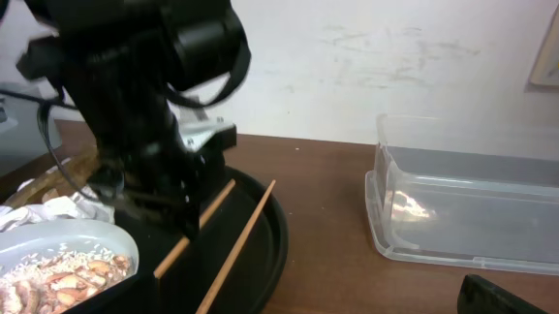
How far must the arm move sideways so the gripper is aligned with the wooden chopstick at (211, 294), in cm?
Left 8.6 cm.
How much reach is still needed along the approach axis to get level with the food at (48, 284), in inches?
5.5 in.
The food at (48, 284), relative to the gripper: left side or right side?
Left.
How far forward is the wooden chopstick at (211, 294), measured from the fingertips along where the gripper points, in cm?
13.7 cm.
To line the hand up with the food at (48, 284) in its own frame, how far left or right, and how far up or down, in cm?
Left 23.4 cm and down 13.7 cm.
